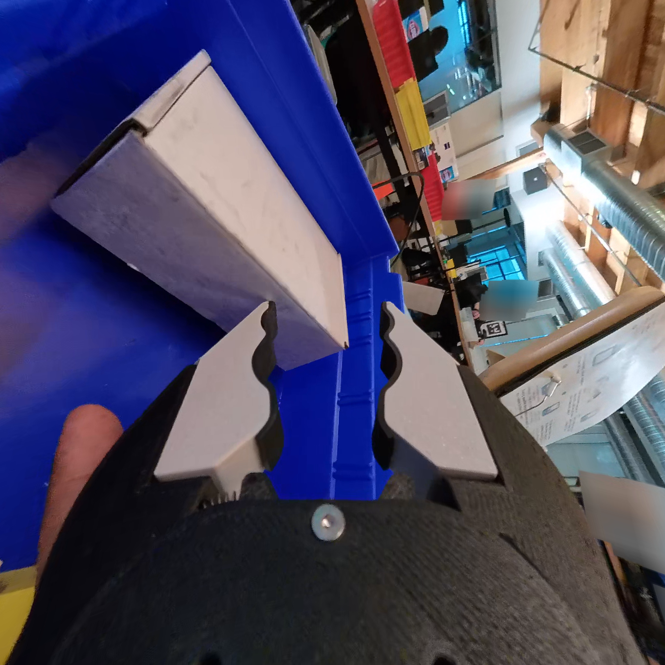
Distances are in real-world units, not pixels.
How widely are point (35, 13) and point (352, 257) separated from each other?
212 millimetres

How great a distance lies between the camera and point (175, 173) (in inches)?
4.16

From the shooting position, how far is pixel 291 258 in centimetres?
16.8

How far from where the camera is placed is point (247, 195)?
147 millimetres

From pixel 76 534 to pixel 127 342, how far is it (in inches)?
4.00

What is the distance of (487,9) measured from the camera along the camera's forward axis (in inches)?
192.02

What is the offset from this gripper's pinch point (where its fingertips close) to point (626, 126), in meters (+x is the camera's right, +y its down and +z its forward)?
(4.325, -3.019, 3.958)

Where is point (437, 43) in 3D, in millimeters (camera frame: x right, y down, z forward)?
(777, -2141, 2069)

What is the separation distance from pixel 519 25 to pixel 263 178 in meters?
7.89

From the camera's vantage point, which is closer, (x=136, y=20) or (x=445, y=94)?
(x=136, y=20)

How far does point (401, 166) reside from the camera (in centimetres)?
174.8

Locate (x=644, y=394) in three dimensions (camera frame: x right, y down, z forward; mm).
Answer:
(4794, 951, 4293)

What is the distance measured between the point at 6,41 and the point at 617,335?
0.47 metres

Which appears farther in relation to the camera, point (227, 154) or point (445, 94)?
point (445, 94)

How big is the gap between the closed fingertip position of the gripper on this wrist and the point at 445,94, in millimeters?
3548

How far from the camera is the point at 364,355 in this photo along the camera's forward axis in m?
0.21

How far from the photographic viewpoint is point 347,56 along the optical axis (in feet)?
4.20

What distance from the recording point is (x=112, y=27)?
112 millimetres

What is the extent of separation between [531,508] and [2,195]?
0.19 meters

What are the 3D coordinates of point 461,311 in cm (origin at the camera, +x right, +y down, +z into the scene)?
(130.7, -20.8, 281.9)

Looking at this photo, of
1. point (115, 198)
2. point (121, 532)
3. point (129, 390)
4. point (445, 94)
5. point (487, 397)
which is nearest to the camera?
point (121, 532)

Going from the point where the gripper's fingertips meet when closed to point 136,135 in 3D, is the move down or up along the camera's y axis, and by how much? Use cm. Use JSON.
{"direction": "up", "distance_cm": 5.3}

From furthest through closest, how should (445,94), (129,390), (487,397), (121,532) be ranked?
(445,94) > (129,390) > (487,397) > (121,532)

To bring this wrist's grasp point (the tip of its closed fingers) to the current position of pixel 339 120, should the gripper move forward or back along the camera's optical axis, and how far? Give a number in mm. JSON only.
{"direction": "forward", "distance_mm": 27}

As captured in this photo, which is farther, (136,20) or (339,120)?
(339,120)

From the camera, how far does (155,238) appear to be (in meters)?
0.12

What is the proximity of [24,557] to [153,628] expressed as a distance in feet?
0.33
